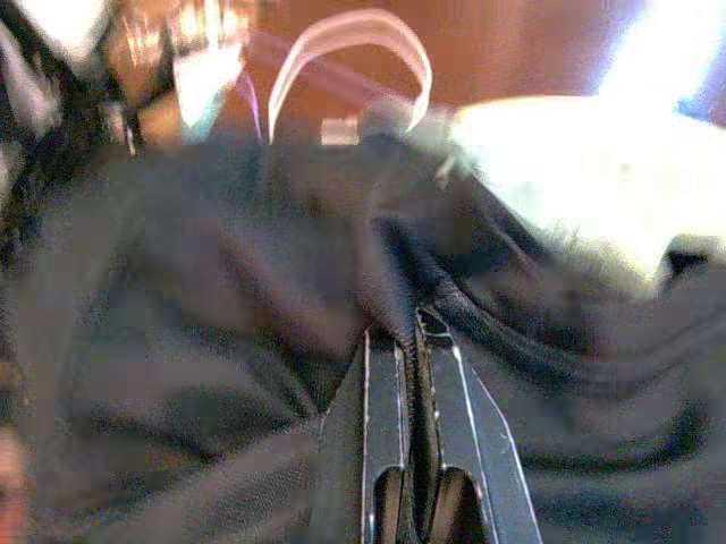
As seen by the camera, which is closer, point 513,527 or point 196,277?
point 513,527

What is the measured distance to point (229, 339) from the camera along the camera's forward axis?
11.3 cm

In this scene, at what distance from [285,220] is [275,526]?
0.072 metres

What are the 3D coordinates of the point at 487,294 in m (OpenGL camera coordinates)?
(0.030, -0.005, -0.115)

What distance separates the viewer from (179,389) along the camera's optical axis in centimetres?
10.8

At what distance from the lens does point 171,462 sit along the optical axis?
0.104 m

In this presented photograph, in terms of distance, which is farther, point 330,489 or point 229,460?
point 229,460

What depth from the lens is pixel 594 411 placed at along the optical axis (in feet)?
0.366

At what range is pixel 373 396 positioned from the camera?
7.2cm

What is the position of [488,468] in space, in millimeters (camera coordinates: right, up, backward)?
(16, -26, -61)

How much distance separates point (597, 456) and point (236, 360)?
0.088m

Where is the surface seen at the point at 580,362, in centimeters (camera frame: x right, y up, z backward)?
(5.2, -2.2, -11.3)

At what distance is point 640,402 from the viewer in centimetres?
11.3

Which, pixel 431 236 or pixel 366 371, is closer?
pixel 366 371

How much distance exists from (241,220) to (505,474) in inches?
3.59

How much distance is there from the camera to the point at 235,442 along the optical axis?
10.5 cm

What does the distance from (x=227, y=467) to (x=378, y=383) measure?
1.82 inches

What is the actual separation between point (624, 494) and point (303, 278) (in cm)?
8.9

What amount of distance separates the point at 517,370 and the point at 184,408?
0.080m

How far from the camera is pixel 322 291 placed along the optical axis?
0.361 feet

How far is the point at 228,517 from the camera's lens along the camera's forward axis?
9.4cm
